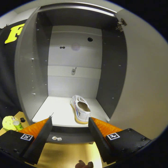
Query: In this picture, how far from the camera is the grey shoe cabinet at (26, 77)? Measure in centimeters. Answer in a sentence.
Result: In camera coordinates, the grey shoe cabinet at (26, 77) has a depth of 19.9 cm.
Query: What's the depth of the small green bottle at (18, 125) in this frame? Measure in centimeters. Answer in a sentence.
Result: From the lens, the small green bottle at (18, 125) is about 28.0 cm away.
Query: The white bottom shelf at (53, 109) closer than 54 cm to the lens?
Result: yes
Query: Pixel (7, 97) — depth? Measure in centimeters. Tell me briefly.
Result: Looking through the camera, pixel (7, 97) is about 47.2 cm away.
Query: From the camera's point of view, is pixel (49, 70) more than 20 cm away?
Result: yes
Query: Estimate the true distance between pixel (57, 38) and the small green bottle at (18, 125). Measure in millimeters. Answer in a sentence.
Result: The direct distance between pixel (57, 38) and the small green bottle at (18, 125) works out to 714 mm.
